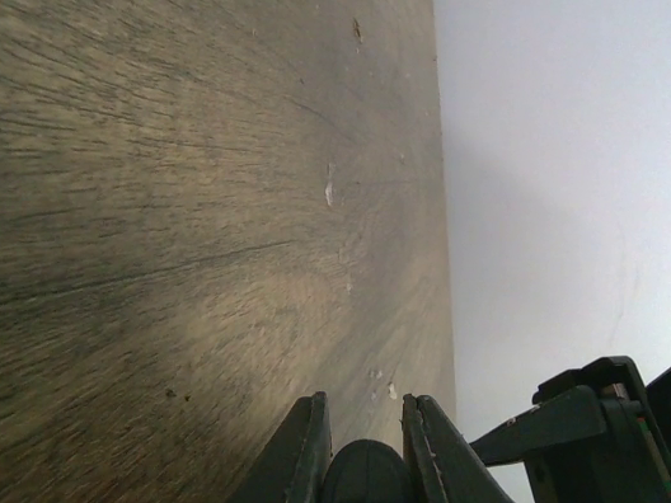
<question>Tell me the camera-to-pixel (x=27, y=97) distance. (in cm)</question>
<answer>6.9 cm or so.</answer>
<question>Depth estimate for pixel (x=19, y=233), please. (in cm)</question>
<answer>About 6.7 cm.</answer>
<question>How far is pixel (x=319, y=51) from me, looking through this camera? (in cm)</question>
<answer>Close to 19.1 cm.</answer>
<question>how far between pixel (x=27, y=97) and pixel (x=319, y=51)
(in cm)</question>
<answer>My estimate is 13.8 cm.</answer>
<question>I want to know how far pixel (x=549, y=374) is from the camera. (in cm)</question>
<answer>Maybe 71.2 cm.</answer>
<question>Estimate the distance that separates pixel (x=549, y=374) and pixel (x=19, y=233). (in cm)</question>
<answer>It's about 75.8 cm.</answer>
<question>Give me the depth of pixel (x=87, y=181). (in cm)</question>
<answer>The depth is 7.9 cm.</answer>
